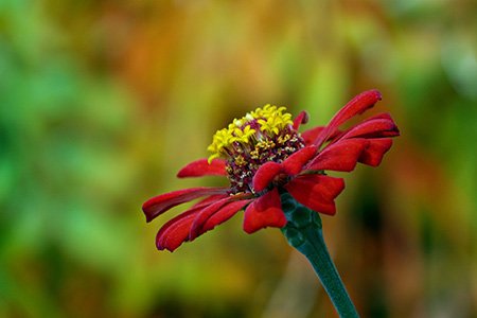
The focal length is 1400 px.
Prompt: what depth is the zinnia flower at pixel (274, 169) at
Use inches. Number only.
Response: 10.4

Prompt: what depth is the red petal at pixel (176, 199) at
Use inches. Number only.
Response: 11.5

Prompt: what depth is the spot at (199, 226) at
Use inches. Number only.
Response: 10.2

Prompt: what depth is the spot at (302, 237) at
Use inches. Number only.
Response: 10.7

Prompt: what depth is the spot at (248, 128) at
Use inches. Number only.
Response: 12.0

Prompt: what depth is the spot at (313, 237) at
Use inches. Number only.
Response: 10.7

